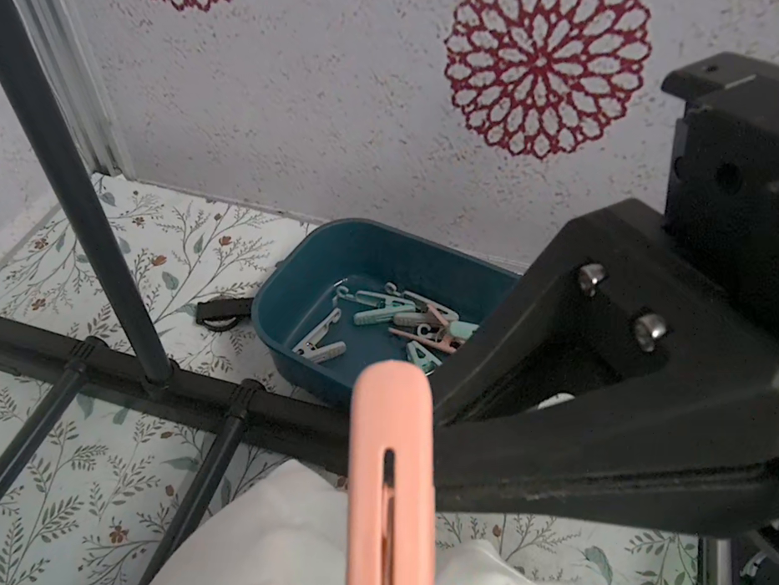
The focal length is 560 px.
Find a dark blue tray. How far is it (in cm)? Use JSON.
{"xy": [349, 257], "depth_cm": 55.9}
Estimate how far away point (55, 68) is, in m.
0.642
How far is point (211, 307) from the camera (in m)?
0.547
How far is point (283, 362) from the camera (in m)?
0.467
